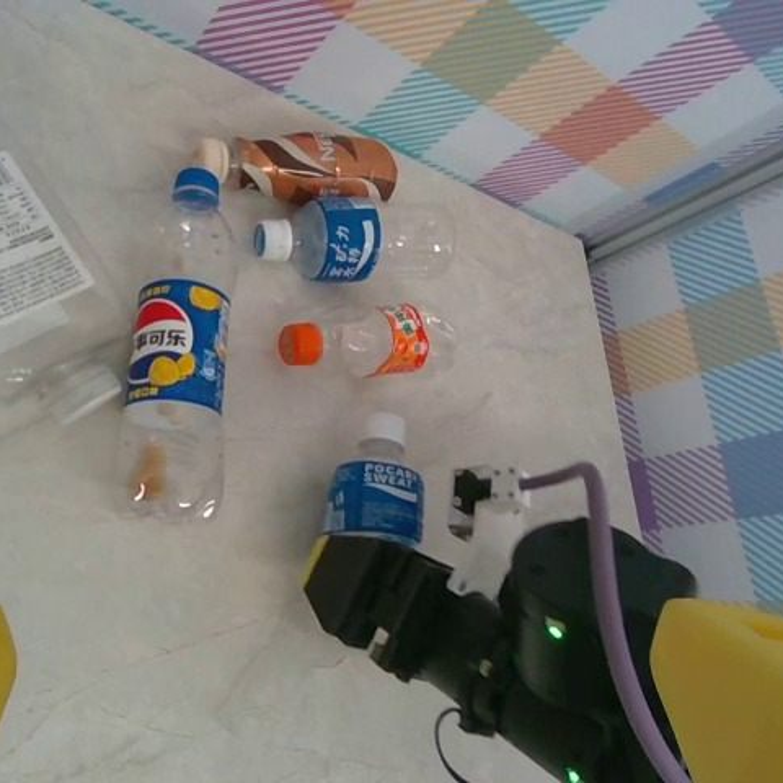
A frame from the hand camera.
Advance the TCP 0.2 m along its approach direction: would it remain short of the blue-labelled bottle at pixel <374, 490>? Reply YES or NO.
YES
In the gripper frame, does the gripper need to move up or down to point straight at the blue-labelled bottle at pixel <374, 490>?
down
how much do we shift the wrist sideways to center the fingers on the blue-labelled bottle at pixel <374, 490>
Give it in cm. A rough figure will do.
right by 3 cm
